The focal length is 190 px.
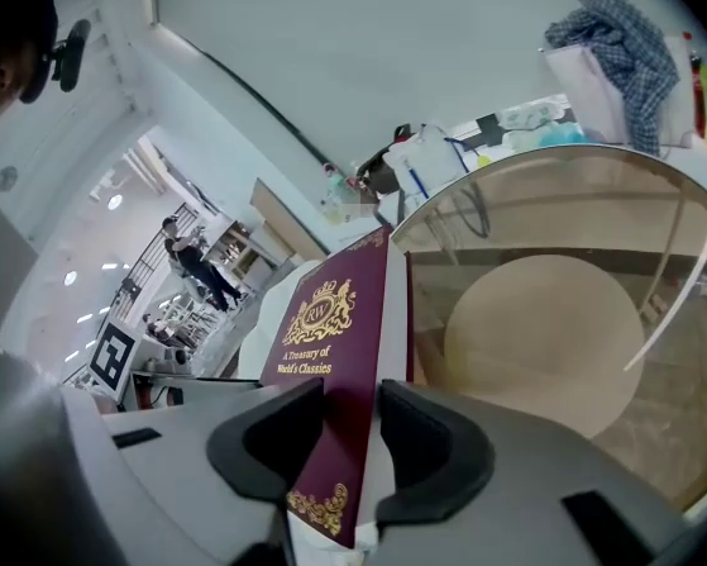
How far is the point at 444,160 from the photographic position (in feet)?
1.65

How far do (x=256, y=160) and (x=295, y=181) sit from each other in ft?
1.08

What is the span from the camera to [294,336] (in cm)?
14.4

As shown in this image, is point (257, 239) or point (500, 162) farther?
point (257, 239)

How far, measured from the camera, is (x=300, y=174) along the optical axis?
3.524ft

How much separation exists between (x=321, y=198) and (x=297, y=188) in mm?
163

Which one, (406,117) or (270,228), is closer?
(406,117)

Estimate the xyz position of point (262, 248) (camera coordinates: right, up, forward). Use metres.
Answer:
(-1.098, 0.415, 2.165)

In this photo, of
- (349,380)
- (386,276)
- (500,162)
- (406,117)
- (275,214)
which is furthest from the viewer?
(275,214)

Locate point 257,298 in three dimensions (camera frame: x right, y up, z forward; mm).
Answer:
(-1173, -182, 2186)

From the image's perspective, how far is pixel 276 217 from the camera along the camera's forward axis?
1.62 metres

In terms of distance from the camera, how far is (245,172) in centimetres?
126.1

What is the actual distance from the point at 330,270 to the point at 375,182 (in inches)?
34.85

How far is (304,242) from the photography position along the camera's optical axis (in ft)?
5.58

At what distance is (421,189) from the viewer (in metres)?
0.61

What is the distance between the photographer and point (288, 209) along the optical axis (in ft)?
4.58

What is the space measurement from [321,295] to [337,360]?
0.06 meters

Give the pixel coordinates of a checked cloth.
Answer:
[610, 33]
